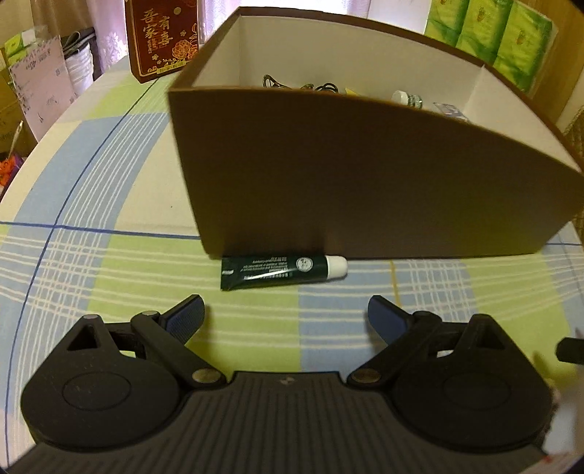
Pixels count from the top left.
Question: Depth-wise, how much farther is the spot at pixel (464, 38) than the spot at pixel (146, 42)? I need it in mm.
Answer: about 77 mm

Question: The spot at pixel (146, 42) and the spot at pixel (417, 76): distance? I need it in mm.
Answer: about 375 mm

Question: In three-dimensional space, how far apart are the spot at pixel (353, 252) and the spot at pixel (377, 110)? I need it in mm.
Answer: about 109 mm

